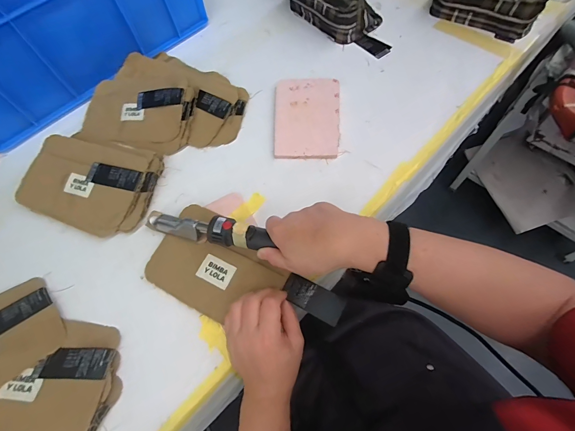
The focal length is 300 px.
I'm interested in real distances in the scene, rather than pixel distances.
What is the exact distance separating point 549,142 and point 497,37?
0.689 meters

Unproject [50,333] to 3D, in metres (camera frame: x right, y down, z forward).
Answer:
(-0.313, 0.156, 0.396)

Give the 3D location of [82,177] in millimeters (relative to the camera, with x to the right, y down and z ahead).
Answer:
(-335, -62, 489)

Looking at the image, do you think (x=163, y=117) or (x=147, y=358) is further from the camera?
(x=163, y=117)

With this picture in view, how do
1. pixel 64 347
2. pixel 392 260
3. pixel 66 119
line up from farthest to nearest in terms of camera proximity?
pixel 66 119
pixel 64 347
pixel 392 260

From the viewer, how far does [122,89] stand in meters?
0.565

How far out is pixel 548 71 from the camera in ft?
2.395

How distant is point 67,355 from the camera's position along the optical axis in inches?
14.83

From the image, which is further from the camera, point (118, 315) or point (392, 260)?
point (118, 315)

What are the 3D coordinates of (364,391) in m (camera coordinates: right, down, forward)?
(0.098, 0.226, 0.386)

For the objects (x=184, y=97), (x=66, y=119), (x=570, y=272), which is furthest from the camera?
(x=570, y=272)

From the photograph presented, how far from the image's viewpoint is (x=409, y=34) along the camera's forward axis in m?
0.611

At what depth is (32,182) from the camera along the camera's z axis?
489 millimetres

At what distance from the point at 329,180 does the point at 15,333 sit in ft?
1.581

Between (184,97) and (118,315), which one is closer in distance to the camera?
(118,315)

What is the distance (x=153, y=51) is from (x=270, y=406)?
682mm

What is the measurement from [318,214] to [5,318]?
0.440m

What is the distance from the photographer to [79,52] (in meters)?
0.544

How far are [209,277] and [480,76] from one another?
58.5 cm

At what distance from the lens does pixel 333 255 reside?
307 millimetres

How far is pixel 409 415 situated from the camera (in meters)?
0.294

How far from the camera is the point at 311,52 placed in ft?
1.970

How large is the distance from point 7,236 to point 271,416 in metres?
0.496
